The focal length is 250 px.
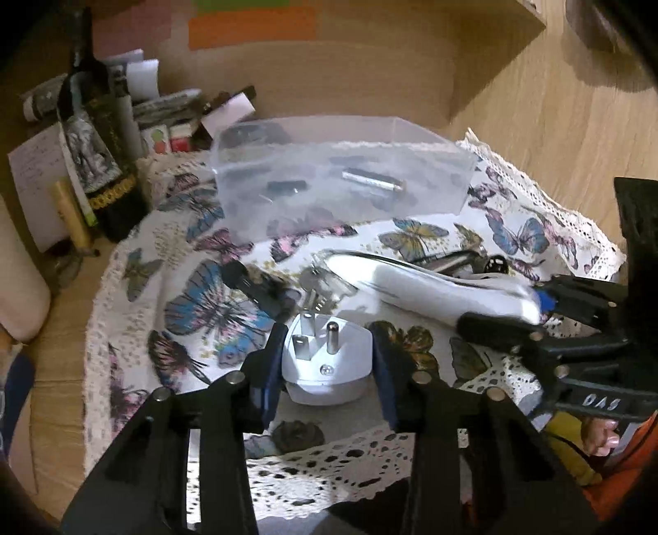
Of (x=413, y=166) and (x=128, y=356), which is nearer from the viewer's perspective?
(x=128, y=356)

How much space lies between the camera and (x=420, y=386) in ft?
0.234

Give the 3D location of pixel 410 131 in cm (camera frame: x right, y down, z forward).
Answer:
(11.2, -18.5, 30.2)

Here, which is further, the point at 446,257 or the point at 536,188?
the point at 536,188

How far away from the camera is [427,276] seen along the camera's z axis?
0.141 metres

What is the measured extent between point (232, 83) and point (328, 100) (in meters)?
0.169

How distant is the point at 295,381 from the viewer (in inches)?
3.53

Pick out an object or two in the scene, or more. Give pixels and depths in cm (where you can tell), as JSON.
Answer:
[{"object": "white plug adapter", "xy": [327, 362], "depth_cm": 9.6}, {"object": "white bar", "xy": [428, 284], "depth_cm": 13.9}, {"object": "butterfly-print tablecloth", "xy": [198, 296], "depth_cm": 16.5}, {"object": "wine bottle", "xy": [97, 161]}]

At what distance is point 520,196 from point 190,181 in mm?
515

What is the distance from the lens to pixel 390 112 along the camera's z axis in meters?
0.425

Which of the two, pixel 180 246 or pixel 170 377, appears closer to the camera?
pixel 170 377

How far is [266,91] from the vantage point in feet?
1.085

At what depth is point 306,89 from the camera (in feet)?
1.147

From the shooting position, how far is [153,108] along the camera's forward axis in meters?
0.198

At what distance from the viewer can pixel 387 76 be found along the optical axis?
1.209 ft

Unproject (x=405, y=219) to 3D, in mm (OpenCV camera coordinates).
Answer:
(78, -47, 247)

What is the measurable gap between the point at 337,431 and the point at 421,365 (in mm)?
64

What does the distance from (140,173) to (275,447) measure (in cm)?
31.7
